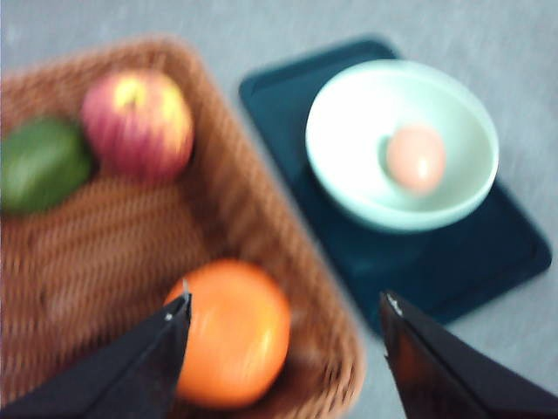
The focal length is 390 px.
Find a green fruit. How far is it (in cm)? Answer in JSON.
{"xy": [40, 163], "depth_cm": 25.6}
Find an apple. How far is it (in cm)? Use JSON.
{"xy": [139, 122], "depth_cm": 25.3}
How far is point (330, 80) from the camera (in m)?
0.385
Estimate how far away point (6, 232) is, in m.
0.272
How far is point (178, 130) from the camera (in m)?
0.268
